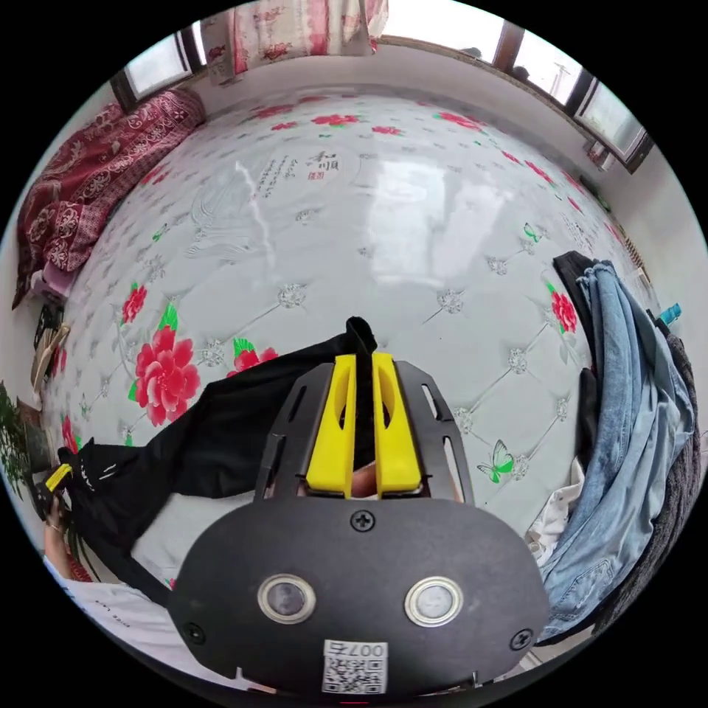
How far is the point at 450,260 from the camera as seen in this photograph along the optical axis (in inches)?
9.55

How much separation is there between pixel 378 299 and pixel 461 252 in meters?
0.148

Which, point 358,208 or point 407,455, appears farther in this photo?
point 358,208

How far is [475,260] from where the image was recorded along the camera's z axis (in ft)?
0.802

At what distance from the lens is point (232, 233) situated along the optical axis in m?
0.250

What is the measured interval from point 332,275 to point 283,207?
16.3 cm

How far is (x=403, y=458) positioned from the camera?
2.59 inches

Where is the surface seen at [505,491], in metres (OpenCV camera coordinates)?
(0.182, 0.156, 0.185)

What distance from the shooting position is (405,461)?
6.5cm

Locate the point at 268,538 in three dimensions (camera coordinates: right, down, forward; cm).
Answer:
(-2.2, 4.5, 3.9)

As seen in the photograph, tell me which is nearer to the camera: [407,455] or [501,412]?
[407,455]

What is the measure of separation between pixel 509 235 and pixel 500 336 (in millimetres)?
209

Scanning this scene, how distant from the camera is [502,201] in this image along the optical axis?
282 millimetres

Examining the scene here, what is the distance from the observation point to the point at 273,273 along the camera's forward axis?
0.770 ft

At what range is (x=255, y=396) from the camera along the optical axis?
0.661 ft

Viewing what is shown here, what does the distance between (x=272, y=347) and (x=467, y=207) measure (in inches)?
15.02

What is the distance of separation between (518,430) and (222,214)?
0.551 meters

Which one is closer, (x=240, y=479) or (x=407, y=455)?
(x=407, y=455)

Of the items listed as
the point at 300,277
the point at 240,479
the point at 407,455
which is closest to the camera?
the point at 407,455

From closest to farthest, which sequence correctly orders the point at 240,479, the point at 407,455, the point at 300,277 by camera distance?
the point at 407,455, the point at 240,479, the point at 300,277

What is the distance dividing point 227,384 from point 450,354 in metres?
0.251

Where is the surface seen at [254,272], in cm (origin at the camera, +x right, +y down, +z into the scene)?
(-13.1, -11.6, 23.6)

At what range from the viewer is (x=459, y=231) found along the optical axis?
0.255 metres
